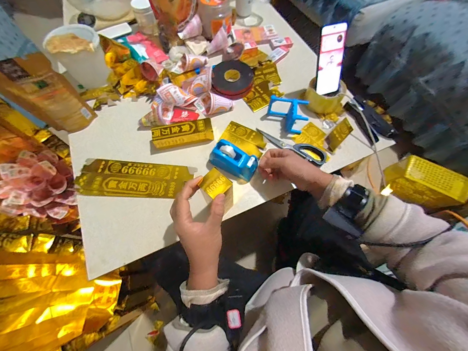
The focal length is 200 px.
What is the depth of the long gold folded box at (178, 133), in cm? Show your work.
Endpoints: (151, 139), (212, 128)
Actual span ≈ 15.9 cm
Span in the image = sqrt((212 - 151)^2 + (139 - 128)^2) = 62 px
Depth = focal length * actual span / span in the image = 200 * 15.9 / 62 = 51.3 cm
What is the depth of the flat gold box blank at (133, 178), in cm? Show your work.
Endpoints: (77, 176), (188, 180)
Actual span ≈ 27.0 cm
Span in the image = sqrt((188 - 77)^2 + (180 - 176)^2) = 111 px
Depth = focal length * actual span / span in the image = 200 * 27.0 / 111 = 48.6 cm
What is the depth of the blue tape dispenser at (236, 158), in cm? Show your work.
Endpoints: (212, 149), (255, 172)
Actual span ≈ 11.6 cm
Span in the image = sqrt((255 - 212)^2 + (172 - 149)^2) = 49 px
Depth = focal length * actual span / span in the image = 200 * 11.6 / 49 = 47.3 cm
